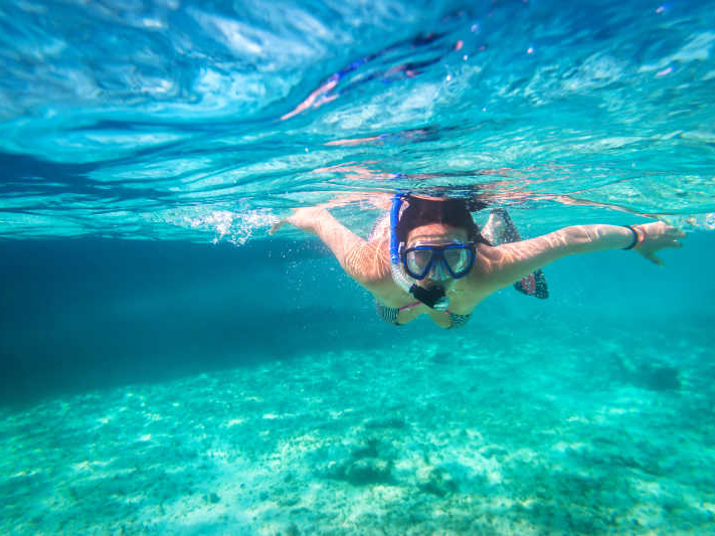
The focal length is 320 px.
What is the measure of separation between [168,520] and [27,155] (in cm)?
865

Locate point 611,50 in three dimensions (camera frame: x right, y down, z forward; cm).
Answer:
(355, -304, 458)

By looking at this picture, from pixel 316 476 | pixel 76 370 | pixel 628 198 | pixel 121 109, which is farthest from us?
pixel 76 370

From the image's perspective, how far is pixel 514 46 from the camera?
4.44 meters

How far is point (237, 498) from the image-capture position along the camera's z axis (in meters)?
7.59

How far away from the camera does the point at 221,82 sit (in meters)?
5.04

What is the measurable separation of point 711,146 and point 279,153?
11.1 metres

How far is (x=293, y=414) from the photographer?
12.0m

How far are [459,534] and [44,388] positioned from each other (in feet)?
68.1

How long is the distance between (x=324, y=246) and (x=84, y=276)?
18.2 meters

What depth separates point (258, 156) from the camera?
8.27 m

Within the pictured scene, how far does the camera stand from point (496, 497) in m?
7.31

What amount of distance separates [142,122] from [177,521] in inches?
329

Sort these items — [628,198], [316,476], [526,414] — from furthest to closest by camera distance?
[628,198] → [526,414] → [316,476]

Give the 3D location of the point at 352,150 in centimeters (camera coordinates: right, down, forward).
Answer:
(-13, -289, 793)

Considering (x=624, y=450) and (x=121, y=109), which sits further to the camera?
(x=624, y=450)

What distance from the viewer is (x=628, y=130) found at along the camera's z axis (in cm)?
727

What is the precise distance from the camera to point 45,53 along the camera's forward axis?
4.13m

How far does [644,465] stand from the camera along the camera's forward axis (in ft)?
28.5

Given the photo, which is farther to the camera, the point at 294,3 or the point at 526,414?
the point at 526,414

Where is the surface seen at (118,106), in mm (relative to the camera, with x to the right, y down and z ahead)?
(-4102, -2774, 5449)

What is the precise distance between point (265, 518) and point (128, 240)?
65.8 feet

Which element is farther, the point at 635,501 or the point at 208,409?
the point at 208,409
